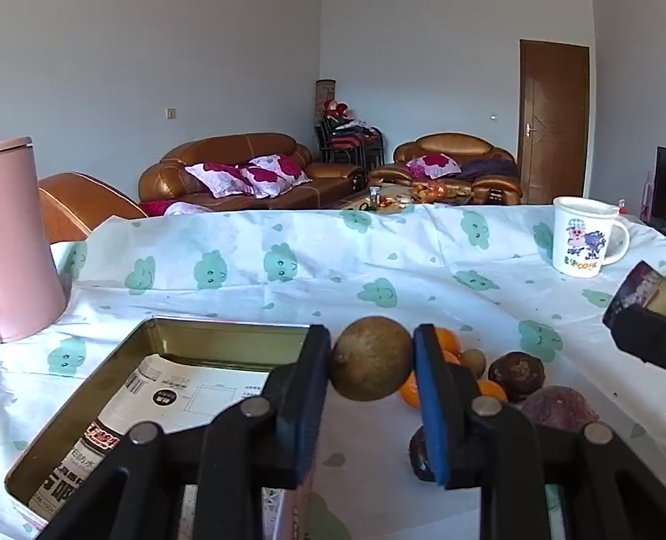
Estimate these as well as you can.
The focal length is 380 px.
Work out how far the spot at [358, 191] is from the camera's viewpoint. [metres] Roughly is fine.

3.60 metres

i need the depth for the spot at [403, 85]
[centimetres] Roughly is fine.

417 centimetres

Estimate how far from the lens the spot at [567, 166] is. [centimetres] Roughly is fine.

368 centimetres

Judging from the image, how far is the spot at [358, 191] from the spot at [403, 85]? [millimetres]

1732 millimetres

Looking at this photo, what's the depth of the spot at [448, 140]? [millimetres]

3859 millimetres

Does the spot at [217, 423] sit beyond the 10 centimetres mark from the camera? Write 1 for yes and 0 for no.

0

